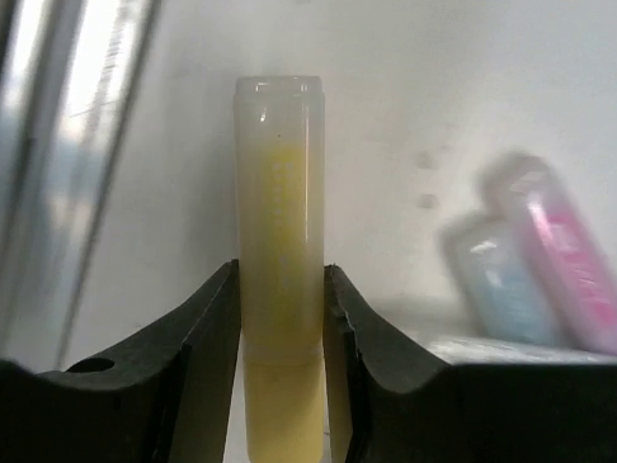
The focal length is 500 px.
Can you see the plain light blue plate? no
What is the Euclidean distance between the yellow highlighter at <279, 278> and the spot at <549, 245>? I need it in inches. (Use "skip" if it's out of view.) about 4.7 in
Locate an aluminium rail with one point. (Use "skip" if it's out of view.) <61, 100>
